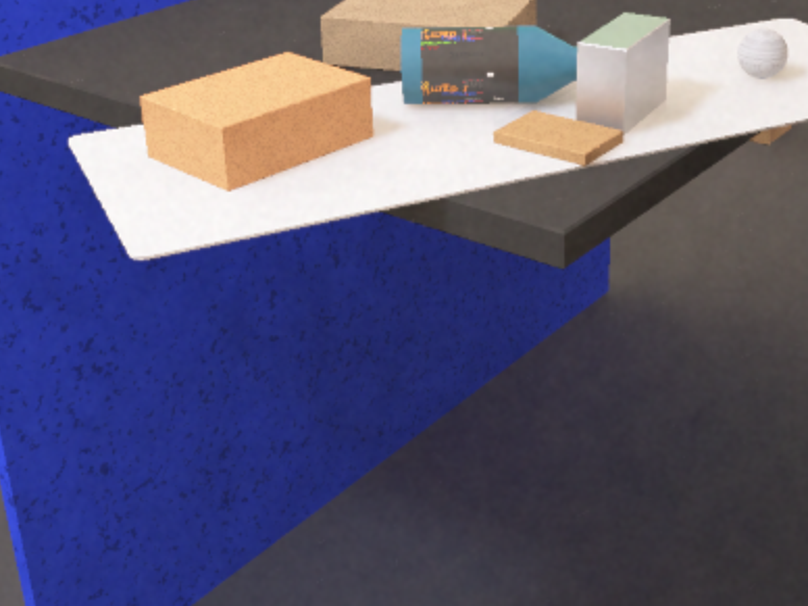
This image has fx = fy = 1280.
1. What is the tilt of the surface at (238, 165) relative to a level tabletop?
Roughly 90 deg
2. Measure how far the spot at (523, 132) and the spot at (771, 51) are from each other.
Roughly 237 millimeters
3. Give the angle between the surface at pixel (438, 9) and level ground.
Roughly 0 deg
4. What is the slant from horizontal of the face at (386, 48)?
Roughly 90 deg
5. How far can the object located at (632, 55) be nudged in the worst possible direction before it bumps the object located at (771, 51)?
Roughly 80 millimeters
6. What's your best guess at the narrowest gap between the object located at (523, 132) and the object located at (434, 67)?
Roughly 21 millimeters
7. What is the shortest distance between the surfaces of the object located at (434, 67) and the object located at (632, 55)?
Roughly 6 millimeters
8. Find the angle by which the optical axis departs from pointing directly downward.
Roughly 61 deg
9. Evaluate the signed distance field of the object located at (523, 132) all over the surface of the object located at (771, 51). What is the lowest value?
Roughly 170 millimeters
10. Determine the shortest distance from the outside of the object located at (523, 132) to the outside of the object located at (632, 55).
Roughly 6 millimeters
